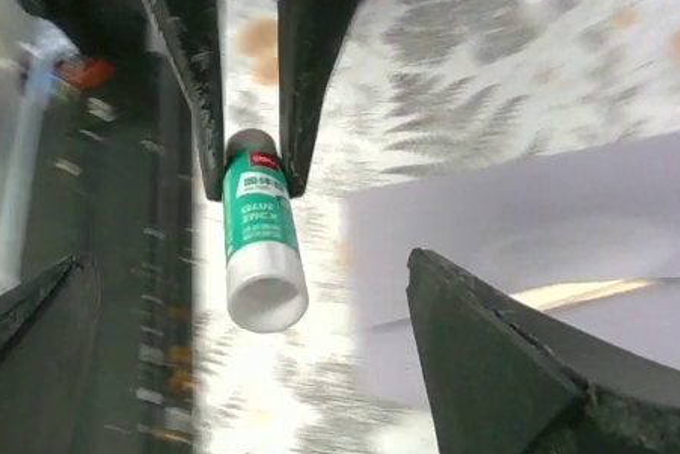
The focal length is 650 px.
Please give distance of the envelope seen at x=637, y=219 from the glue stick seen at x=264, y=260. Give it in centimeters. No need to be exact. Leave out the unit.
28
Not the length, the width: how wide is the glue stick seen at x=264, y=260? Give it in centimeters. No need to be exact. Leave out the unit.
2
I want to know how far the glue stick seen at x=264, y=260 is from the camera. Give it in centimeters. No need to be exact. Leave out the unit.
16
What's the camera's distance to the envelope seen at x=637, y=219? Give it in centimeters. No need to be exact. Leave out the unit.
35
